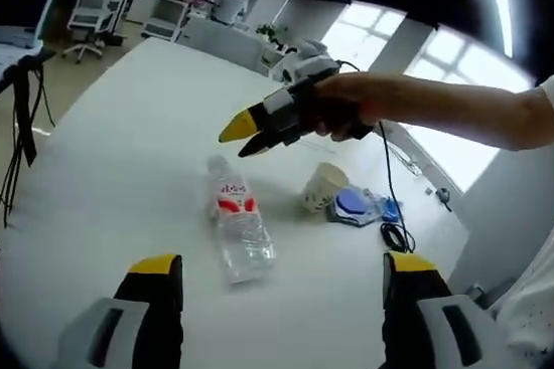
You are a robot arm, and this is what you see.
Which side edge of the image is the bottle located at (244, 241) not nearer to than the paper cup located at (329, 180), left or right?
right
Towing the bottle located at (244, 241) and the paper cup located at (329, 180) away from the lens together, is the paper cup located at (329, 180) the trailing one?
no
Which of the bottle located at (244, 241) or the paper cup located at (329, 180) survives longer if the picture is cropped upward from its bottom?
the paper cup
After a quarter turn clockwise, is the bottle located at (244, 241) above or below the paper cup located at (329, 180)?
above
